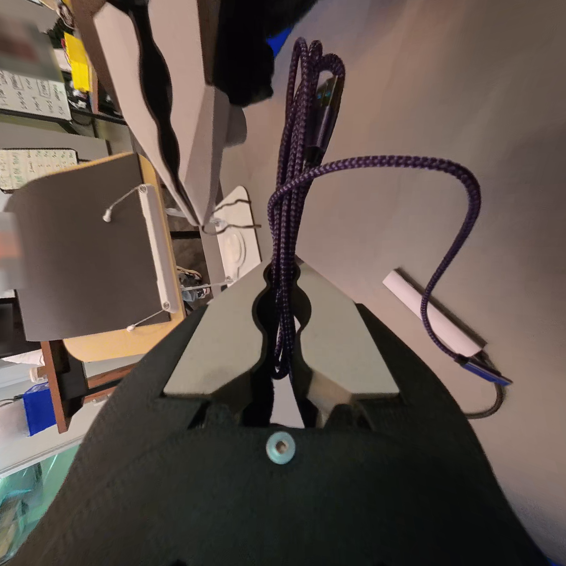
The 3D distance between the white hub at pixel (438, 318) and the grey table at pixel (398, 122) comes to 7.8 in.
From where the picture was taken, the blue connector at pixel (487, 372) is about 8.2 in away.
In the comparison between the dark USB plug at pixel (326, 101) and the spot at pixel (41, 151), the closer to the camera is the dark USB plug at pixel (326, 101).
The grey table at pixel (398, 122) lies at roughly 9.3 in from the camera.
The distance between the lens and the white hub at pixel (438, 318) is 9.1 in.
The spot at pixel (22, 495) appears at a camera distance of 140.8 in.
